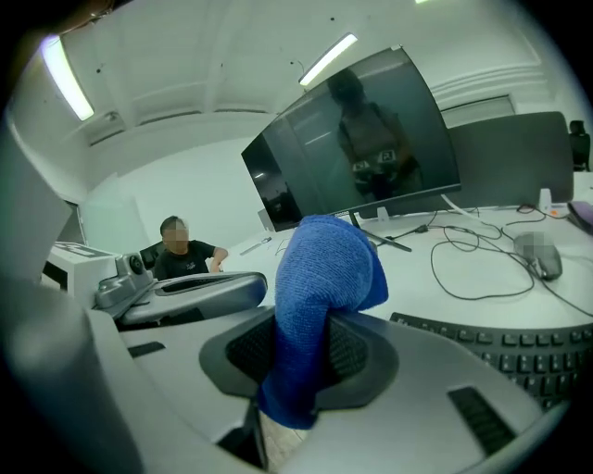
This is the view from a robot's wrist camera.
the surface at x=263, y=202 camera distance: 53.7 cm.
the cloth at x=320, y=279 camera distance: 7.6 cm.
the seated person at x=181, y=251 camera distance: 88.7 cm.
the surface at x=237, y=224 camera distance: 219.7 cm.
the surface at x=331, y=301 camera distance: 7.7 cm.
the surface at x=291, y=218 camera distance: 49.4 cm.
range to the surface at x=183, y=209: 176.1 cm.
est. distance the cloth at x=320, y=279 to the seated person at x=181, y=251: 122.8 cm.
